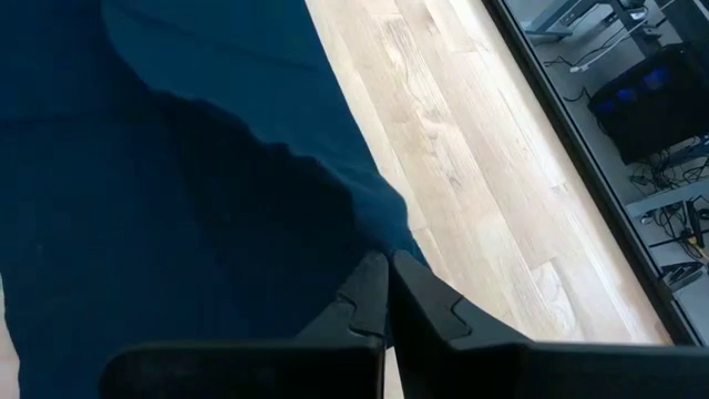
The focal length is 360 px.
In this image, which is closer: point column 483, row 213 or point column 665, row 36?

point column 483, row 213

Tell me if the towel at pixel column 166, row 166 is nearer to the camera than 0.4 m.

yes

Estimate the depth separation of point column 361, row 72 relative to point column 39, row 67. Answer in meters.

0.120 m

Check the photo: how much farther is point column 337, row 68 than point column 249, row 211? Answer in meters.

0.096 m

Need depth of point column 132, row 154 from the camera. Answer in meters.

0.247 m

